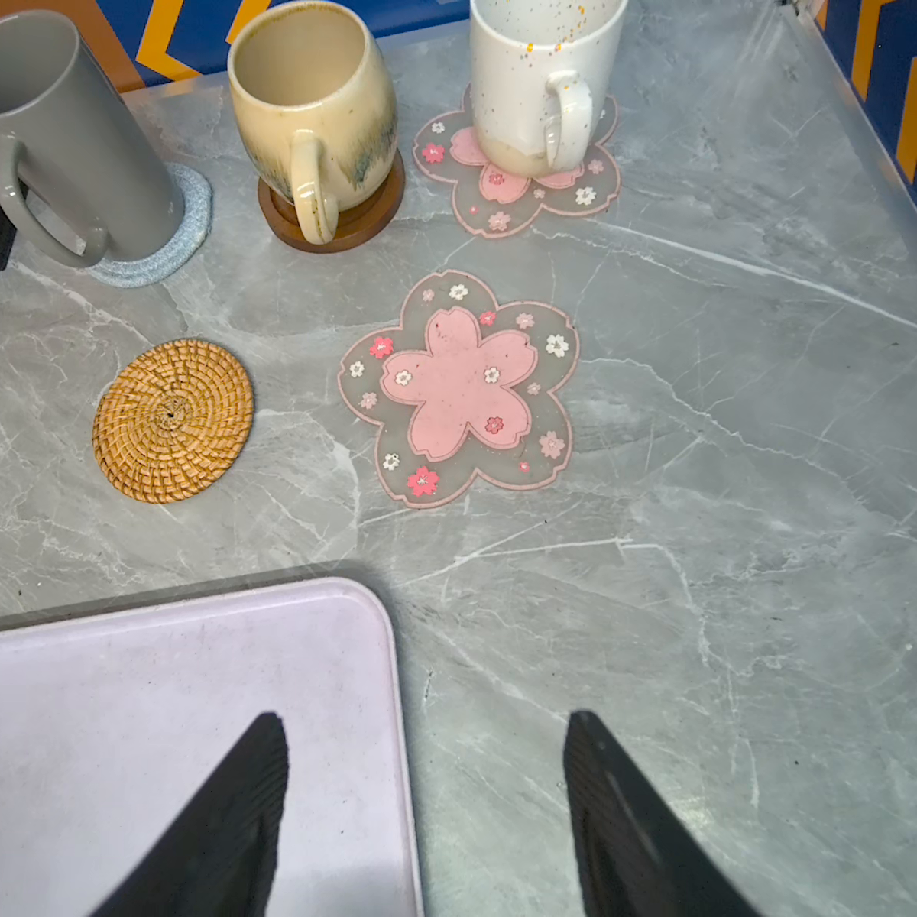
Would the claim 'the grey cup located at (62, 141) sits to the left of the brown disc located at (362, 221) from the camera's view' be accurate? Yes.
In a horizontally mirrored copy of this shot, the brown disc sits on which side of the speckled white cup located at (561, 93), right or left? Right.
If grasping right here misses the speckled white cup located at (561, 93), was the gripper too far to the left or right in the camera view? Left.
